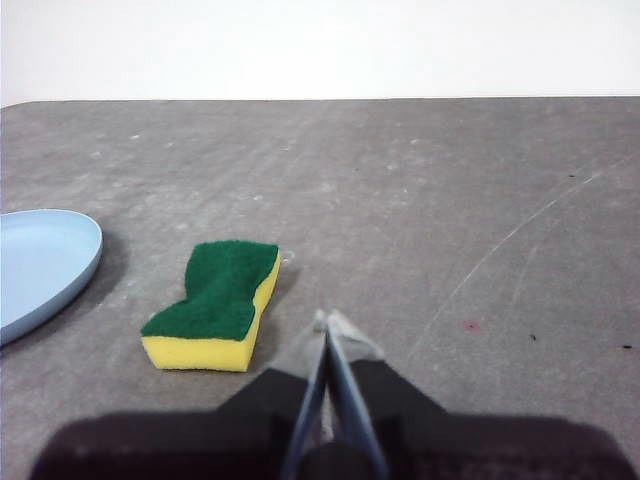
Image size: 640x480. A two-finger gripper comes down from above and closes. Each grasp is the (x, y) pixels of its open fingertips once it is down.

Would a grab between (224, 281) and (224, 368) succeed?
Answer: No

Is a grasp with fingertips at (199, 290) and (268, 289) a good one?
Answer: No

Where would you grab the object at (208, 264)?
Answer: [[168, 299], [286, 303]]

